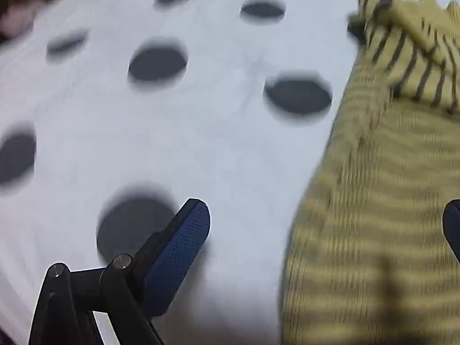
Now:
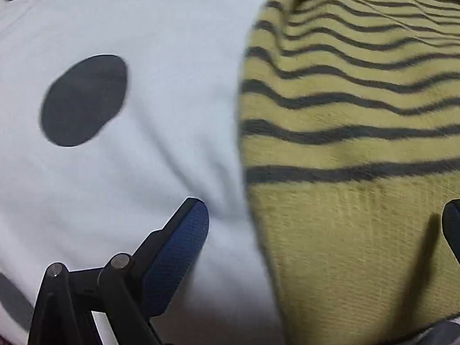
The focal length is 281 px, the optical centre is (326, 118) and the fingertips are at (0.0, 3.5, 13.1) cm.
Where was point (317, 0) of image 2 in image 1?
[365, 153]
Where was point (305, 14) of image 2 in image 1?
[352, 176]
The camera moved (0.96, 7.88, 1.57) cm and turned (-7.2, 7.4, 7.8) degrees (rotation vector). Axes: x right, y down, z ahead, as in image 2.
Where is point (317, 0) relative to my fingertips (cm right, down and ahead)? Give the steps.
In image 1: (365, 153)
Lens distortion: too large to triangulate
Estimated depth ≈ 18.7 cm
Right of the camera ≈ -0.7 cm
Down from the camera ≈ -8.4 cm
Offset = (right, down, depth) - fingertips = (-0.7, -8.4, 18.7) - (0.0, 3.5, 13.1) = (-0.7, -11.9, 5.6) cm
Between the fingers? no
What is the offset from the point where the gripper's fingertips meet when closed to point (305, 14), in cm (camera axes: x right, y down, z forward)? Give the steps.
In image 1: (352, 176)
Lens distortion: small
With the camera's turn undone = (352, 176) rotated by (7.2, -7.4, -7.8) degrees = (321, 138)
Shift in y = 138 - 14 = 124 px
Pixels from centre = 138 - 118 = 20 px
Depth = (focal length * move down - pixels from centre * move ahead) / shift = (281 * 7.88 - 20 * 1.57) / 124 = (2214.28 - 31.4) / 124 = 2182.88 / 124 = 17.6 cm
Right of the camera ≈ -1.4 cm
Down from the camera ≈ -6.9 cm
Offset = (right, down, depth) - fingertips = (-1.4, -6.9, 17.6) - (0.0, 3.5, 13.1) = (-1.4, -10.4, 4.5) cm
Between the fingers? no
